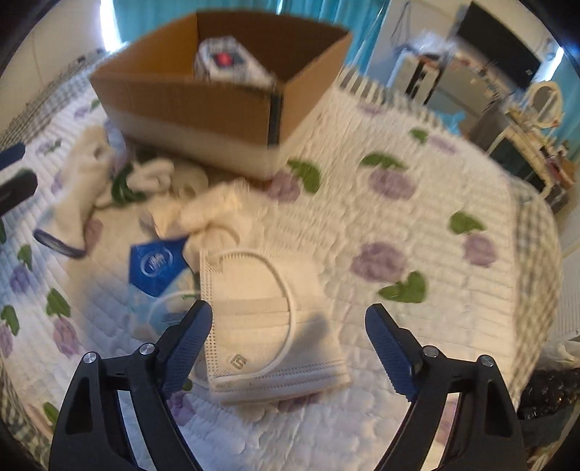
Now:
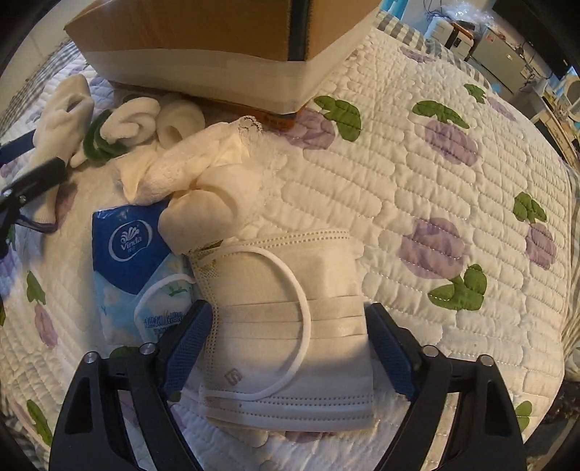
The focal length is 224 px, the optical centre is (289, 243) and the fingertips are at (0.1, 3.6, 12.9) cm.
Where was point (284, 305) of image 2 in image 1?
[276, 299]
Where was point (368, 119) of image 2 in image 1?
[326, 174]
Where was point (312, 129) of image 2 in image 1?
[284, 186]
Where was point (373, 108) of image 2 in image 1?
[330, 165]
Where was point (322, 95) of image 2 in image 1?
[292, 158]
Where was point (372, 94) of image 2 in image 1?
[330, 153]
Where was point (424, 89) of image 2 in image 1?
[373, 142]
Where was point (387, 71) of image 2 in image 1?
[343, 130]
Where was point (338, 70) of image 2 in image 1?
[304, 136]
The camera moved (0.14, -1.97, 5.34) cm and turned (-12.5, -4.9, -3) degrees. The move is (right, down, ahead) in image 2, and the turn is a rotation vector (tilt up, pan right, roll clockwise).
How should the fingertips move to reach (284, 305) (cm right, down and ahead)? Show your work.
In image 1: (276, 299)
Lens distortion: small
Corrected for the turn = (276, 299) rotated by (12.5, 4.9, 3) degrees = (294, 249)
Disparity in y = 249 − 305 = -56 px
Pixels from centre = 249 − 243 = 6 px
Depth = (focal length × move down − pixels from centre × move ahead) ÷ disparity = (224 × (-1.97) − 6 × 5.34) ÷ (-56) = (-441.28 − 32.04) ÷ (-56) = -473.32 ÷ (-56) = 8.5 cm
Right of the camera = (x − centre x) × depth ÷ focal length = (284 − 289) × 8.5 ÷ 224 = -0.2 cm
Down from the camera = (y − centre y) × depth ÷ focal length = (305 − 243) × 8.5 ÷ 224 = 2.4 cm
Offset = (right, down, depth) − fingertips = (-0.2, 2.4, 8.5) − (0.1, 3.6, 12.9) = (-0.3, -1.2, -4.4) cm
Between the fingers? no
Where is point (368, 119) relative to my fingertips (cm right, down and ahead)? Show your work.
In image 1: (326, 174)
Lens distortion: too large to triangulate
Depth ≈ 13.7 cm
Right of the camera ≈ 5.7 cm
Down from the camera ≈ -9.0 cm
Offset = (right, down, depth) − fingertips = (5.7, -9.0, 13.7) − (0.1, 3.6, 12.9) = (5.6, -12.6, 0.8) cm
Between the fingers? no
